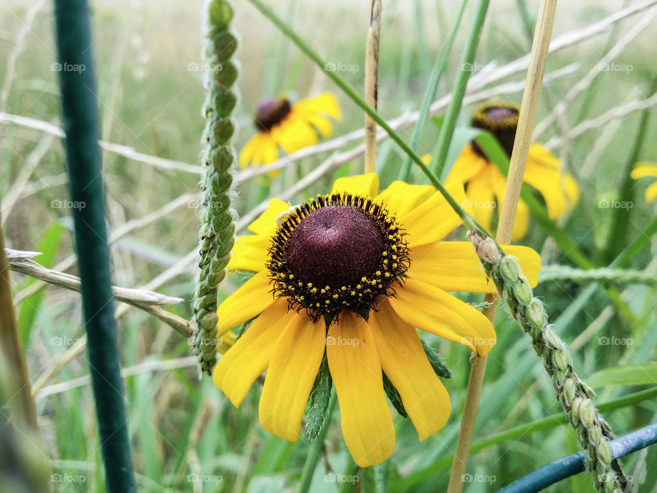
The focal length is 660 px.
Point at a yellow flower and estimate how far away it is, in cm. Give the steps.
Pixel: (361, 305)
Endpoints: (235, 403), (465, 198)
Size in pixels = sqrt((465 - 235)^2 + (403 - 198)^2) = 308 px
Real size ≈ 4.4 cm
Distance = focal length * real size / size in pixels = 660 * 4.4 / 308 = 9.4 cm
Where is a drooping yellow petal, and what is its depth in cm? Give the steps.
Pixel: (359, 391)
Endpoints: (344, 311), (374, 463)
Size in pixels = sqrt((374 - 344)^2 + (463 - 311)^2) = 155 px
Real size ≈ 2.0 cm
Distance = focal length * real size / size in pixels = 660 * 2.0 / 155 = 8.5 cm
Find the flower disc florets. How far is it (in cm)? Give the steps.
Pixel: (337, 255)
Endpoints: (269, 272), (404, 240)
Size in pixels = sqrt((404 - 269)^2 + (272 - 240)^2) = 139 px
Real size ≈ 2.0 cm
Distance = focal length * real size / size in pixels = 660 * 2.0 / 139 = 9.5 cm
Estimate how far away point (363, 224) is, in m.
0.100
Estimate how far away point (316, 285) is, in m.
0.095
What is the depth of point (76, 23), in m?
0.050
